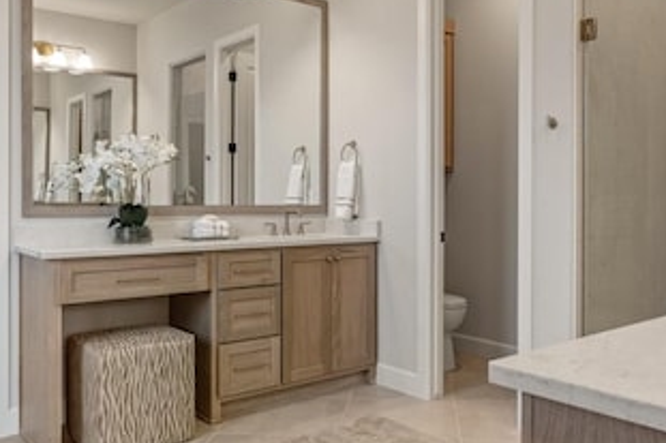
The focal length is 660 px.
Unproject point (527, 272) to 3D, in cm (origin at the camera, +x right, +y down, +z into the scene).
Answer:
(87, 23, 288)

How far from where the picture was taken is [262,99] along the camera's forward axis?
379cm

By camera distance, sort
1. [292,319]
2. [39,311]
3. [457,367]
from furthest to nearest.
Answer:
[457,367], [292,319], [39,311]

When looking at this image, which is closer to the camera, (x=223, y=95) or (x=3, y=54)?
(x=3, y=54)

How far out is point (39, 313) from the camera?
9.16 feet

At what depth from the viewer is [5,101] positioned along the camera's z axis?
117 inches

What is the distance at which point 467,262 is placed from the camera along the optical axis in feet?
14.6

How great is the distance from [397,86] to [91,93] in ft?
5.09

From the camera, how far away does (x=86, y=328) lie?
317 centimetres

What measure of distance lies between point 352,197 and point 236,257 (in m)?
0.89

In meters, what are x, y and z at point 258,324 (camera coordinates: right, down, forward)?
(-0.35, 0.49, 3.26)

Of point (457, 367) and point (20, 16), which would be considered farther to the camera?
point (457, 367)

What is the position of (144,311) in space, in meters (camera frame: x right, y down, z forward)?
(-0.92, 0.44, 3.35)

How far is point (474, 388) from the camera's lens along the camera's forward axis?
3624 mm

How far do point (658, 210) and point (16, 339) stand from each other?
10.2 ft

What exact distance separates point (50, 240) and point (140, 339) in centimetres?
66

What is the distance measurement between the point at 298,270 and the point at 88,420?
3.83 feet

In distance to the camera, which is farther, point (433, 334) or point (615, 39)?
point (433, 334)

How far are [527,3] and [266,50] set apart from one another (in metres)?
1.56

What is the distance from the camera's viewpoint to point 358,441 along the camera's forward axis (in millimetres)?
2831

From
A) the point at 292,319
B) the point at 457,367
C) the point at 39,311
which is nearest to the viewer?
the point at 39,311

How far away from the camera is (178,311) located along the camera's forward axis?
3.40 meters

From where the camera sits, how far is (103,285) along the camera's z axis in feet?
9.14
